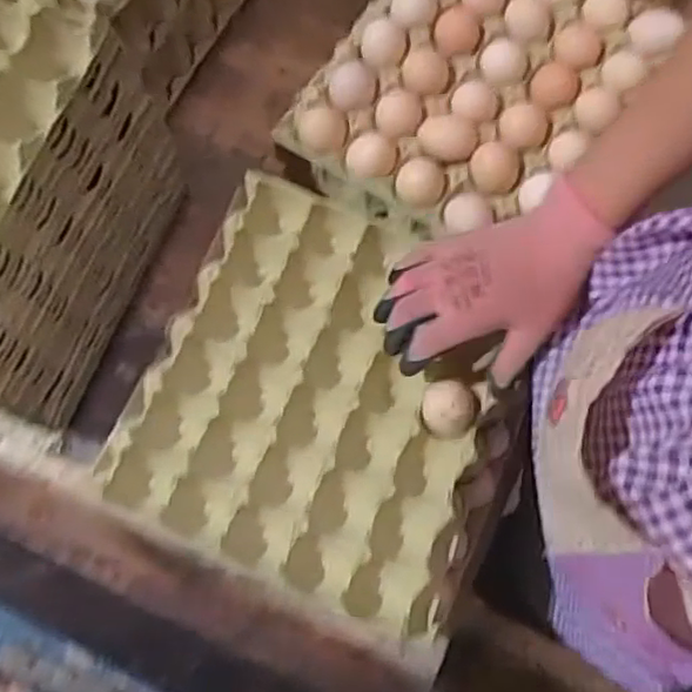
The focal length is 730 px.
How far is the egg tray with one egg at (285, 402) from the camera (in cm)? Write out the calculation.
Edges: (123, 411), (462, 566)
Real size ≈ 30.5 cm
Size in the image = √((462 - 123)² + (566 - 411)²) = 373 px
Distance = focal length · real size / size in the image = 730 · 30.5 / 373 = 59.7 cm
